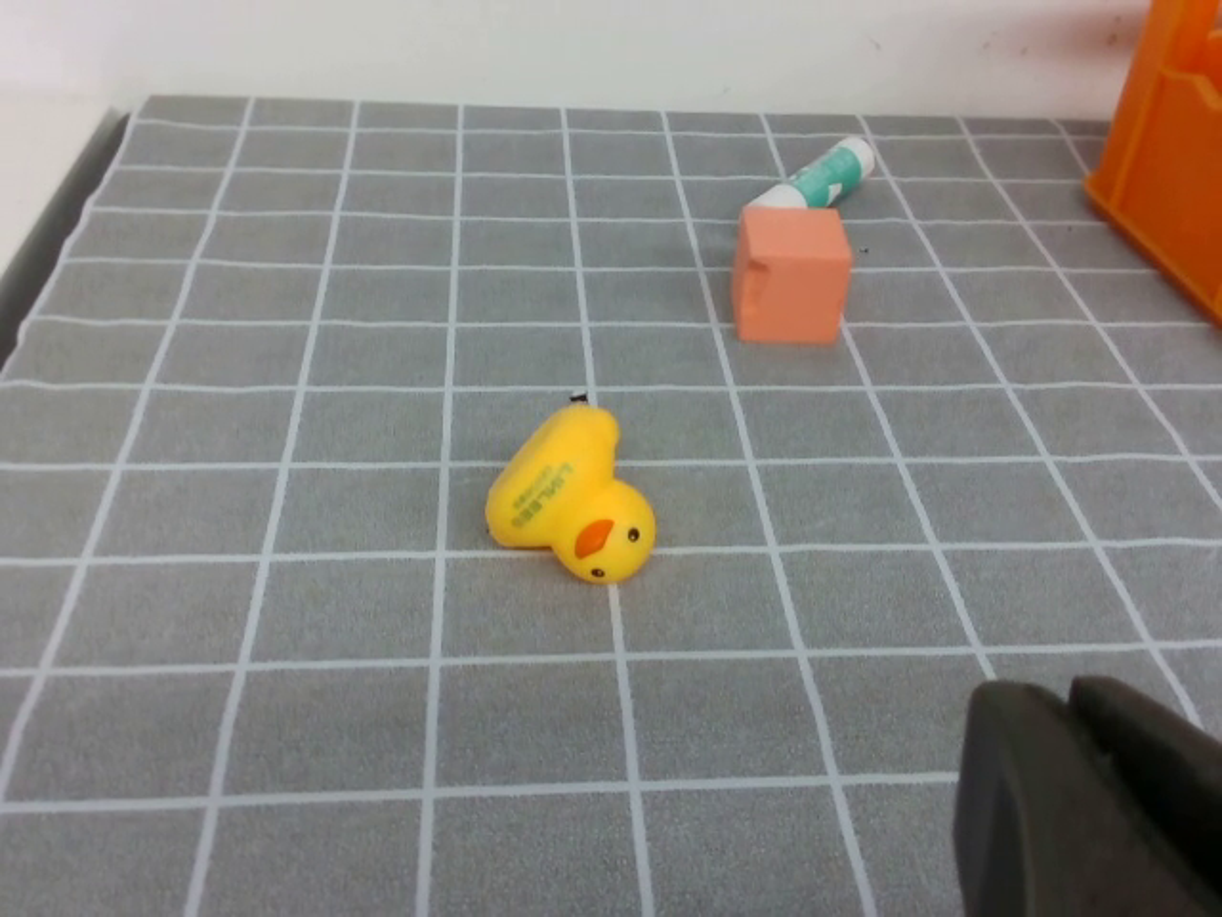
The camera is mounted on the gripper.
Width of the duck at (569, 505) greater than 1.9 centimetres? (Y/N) Y.
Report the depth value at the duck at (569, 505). 33.0 centimetres.
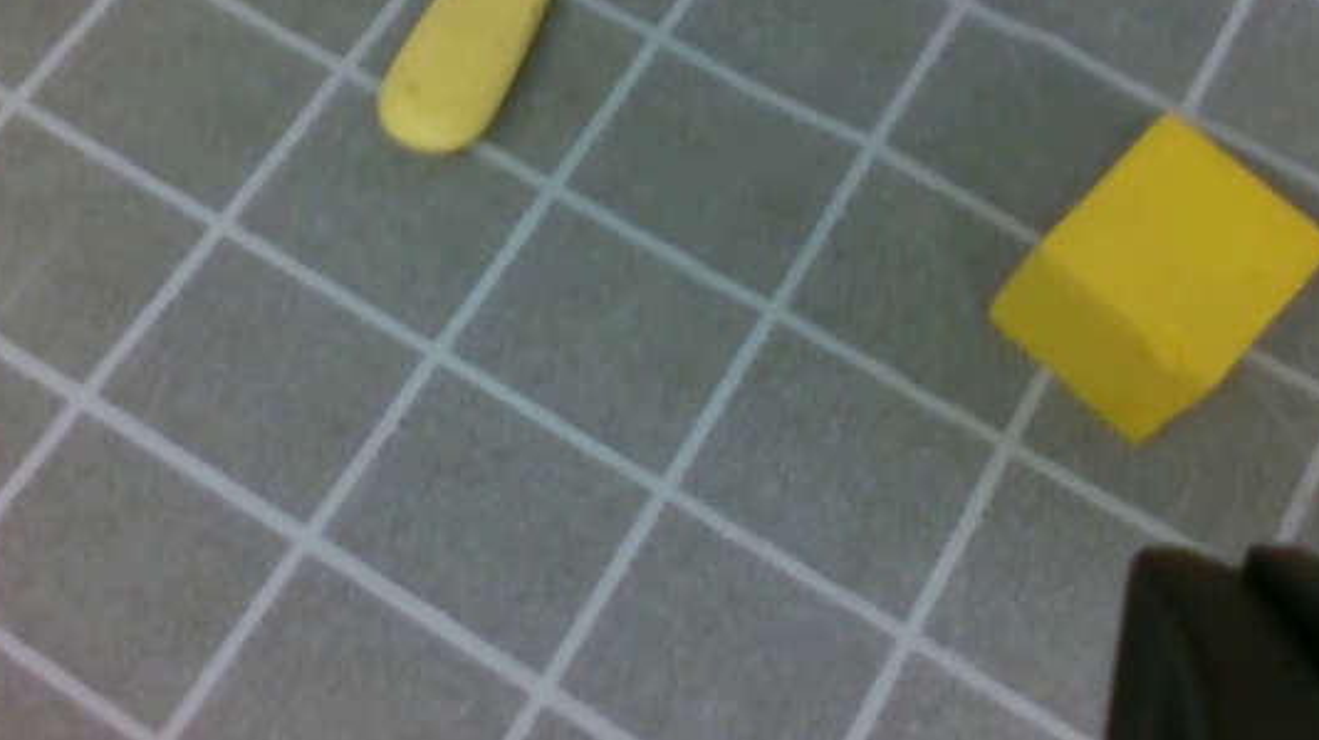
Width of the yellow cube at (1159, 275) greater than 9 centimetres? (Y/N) N.
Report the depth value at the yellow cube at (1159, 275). 23.7 centimetres.
